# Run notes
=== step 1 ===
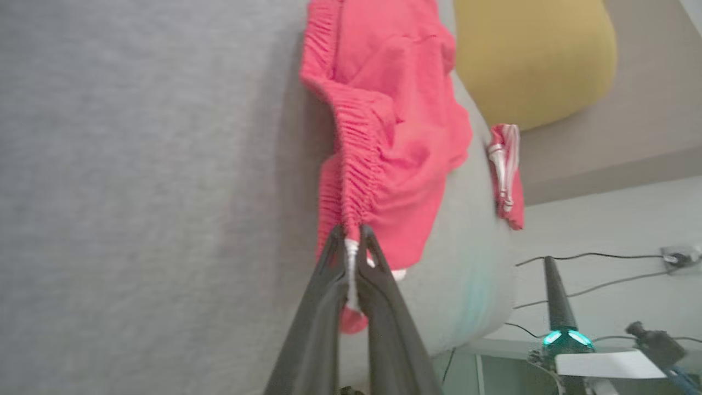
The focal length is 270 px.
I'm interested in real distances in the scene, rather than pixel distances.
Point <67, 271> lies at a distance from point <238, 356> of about 0.079 m.
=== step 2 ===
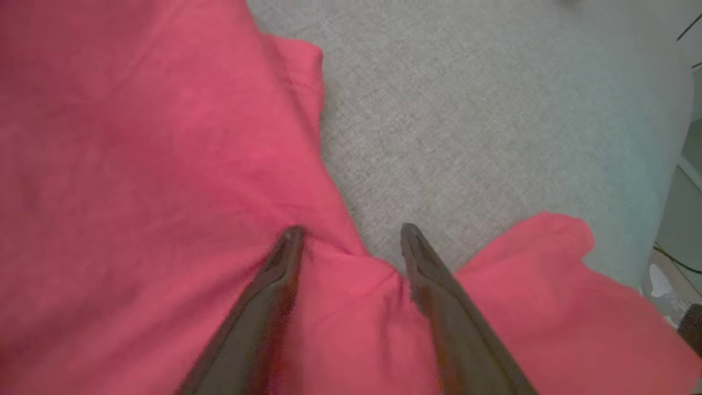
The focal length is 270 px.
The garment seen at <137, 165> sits 0.087 m from the camera.
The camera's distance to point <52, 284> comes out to 0.071 m.
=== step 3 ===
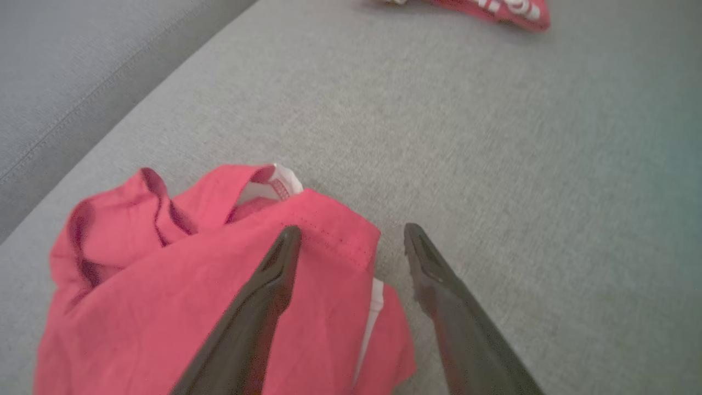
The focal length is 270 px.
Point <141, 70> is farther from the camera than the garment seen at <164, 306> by 0.263 m.
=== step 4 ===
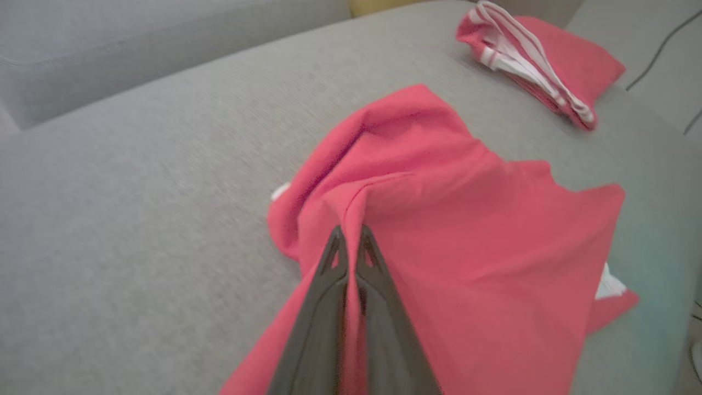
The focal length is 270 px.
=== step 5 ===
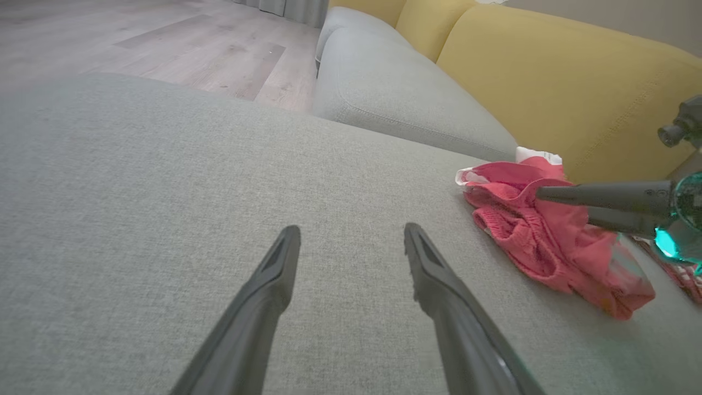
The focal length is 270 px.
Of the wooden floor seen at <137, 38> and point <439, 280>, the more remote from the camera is the wooden floor seen at <137, 38>.
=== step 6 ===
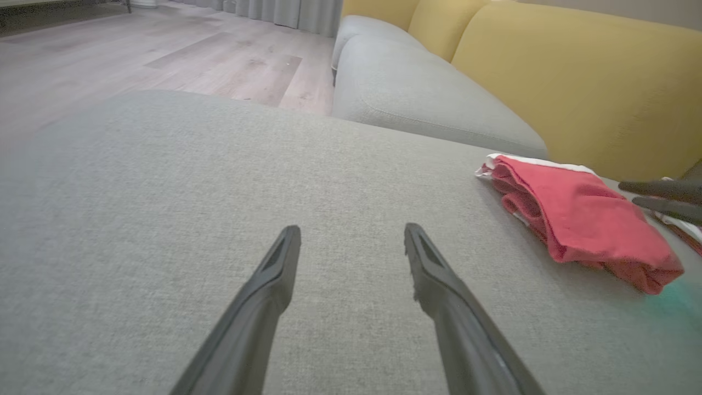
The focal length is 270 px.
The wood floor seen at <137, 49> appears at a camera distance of 1.525 m.
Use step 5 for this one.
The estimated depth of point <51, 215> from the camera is 0.162 m.
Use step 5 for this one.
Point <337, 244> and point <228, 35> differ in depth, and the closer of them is point <337, 244>.
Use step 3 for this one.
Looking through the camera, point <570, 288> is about 0.131 m away.
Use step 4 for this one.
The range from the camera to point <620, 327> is 0.180 m.
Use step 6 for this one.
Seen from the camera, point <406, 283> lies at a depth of 0.198 m.
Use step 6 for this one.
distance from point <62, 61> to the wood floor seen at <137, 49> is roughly 0.420 m
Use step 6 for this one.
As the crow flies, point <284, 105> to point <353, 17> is 1.394 m.
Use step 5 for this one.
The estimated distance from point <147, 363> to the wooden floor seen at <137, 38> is 1.923 m.
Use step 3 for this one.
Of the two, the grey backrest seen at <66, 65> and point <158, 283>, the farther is the grey backrest seen at <66, 65>.
